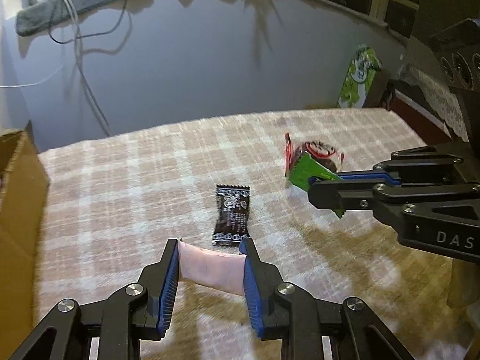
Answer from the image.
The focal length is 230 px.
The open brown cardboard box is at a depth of 12 cm.
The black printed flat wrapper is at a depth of 17 cm.
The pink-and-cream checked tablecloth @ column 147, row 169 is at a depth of 21 cm.
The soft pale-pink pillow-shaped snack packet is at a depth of 10 cm.
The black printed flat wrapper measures 2 cm across.
